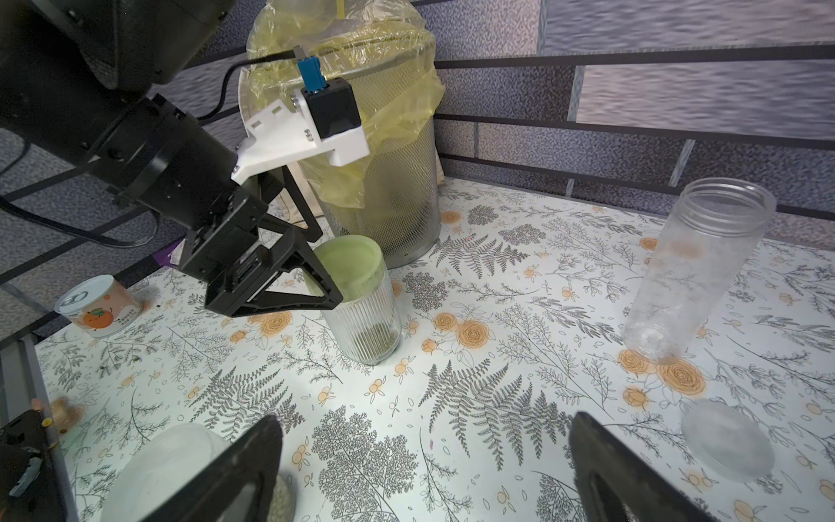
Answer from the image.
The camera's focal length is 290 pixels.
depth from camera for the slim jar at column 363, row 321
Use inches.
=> It's 12.0in away.
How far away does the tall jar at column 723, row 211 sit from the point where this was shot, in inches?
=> Estimated at 8.7in.
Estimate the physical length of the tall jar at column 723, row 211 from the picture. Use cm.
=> Estimated 18.0cm.
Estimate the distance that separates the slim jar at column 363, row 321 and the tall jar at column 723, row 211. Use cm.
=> It comes to 31.4cm.
